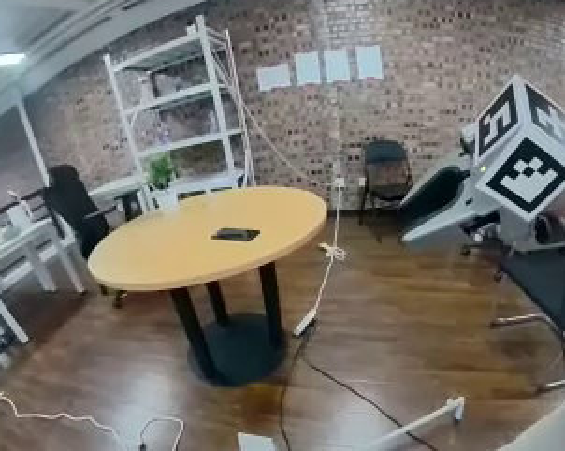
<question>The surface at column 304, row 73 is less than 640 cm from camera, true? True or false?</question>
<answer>True.</answer>
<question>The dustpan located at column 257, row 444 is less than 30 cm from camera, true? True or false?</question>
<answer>False.</answer>
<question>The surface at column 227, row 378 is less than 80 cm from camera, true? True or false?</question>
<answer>False.</answer>
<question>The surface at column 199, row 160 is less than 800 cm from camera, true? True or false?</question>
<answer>True.</answer>
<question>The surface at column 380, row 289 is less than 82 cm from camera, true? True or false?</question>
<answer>False.</answer>
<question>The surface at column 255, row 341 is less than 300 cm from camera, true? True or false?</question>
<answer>True.</answer>
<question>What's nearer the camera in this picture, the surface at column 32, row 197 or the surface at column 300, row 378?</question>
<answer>The surface at column 300, row 378.</answer>
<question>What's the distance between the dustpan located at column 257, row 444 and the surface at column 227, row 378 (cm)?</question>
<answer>Approximately 51 cm.</answer>
